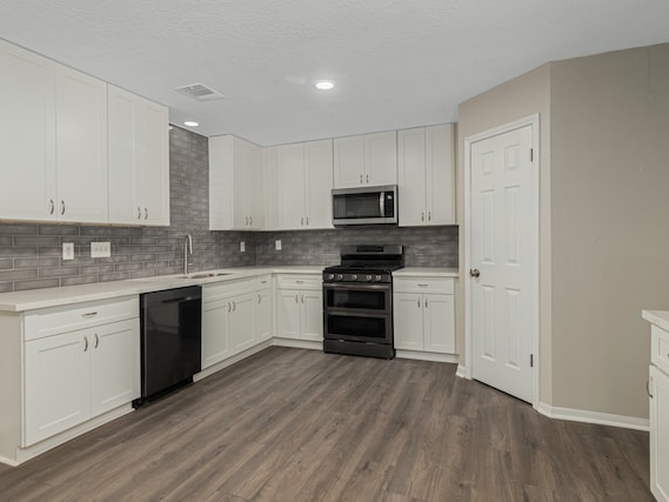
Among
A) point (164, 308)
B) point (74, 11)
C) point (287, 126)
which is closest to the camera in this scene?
point (74, 11)

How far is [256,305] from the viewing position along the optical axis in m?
4.35

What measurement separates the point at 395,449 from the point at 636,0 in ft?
8.90

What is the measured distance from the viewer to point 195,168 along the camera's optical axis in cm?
430

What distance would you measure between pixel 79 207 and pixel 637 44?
378cm

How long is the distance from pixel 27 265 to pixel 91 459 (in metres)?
1.37

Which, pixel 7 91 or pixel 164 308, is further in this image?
pixel 164 308

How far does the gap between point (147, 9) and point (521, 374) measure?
11.0 ft

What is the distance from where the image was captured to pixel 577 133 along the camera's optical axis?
107 inches

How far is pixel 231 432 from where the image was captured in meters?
2.57

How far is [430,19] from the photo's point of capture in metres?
2.18

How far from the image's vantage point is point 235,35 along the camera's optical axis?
7.58ft

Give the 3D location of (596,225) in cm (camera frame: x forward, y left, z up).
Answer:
(269, -174, 17)

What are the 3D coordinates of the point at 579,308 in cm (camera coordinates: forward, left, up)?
(274, -165, -39)

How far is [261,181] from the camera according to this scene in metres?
5.02

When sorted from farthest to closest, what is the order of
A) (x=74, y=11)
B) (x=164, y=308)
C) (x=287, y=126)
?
(x=287, y=126) > (x=164, y=308) > (x=74, y=11)

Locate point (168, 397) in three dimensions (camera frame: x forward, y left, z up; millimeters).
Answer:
(3123, 1302, -1153)

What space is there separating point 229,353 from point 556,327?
2.81m

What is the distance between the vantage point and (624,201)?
262 cm

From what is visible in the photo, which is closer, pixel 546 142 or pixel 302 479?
pixel 302 479

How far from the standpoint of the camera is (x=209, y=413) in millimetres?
2843

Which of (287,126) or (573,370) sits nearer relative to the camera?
(573,370)

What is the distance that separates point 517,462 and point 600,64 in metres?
2.53
